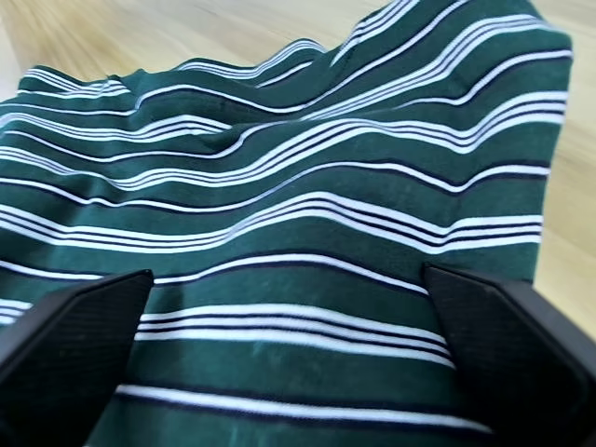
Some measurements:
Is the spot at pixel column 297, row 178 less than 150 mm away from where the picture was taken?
Yes

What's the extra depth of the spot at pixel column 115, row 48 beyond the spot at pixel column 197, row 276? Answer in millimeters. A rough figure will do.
145 mm

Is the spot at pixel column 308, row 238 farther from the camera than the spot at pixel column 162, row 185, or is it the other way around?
The spot at pixel column 162, row 185

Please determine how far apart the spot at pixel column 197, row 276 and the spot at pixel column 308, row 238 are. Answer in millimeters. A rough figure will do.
44 mm

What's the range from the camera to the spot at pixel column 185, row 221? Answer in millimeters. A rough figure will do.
121 mm

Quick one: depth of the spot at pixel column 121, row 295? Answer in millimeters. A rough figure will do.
78 mm

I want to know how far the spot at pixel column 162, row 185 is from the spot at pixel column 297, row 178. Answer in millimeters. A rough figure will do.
66 mm

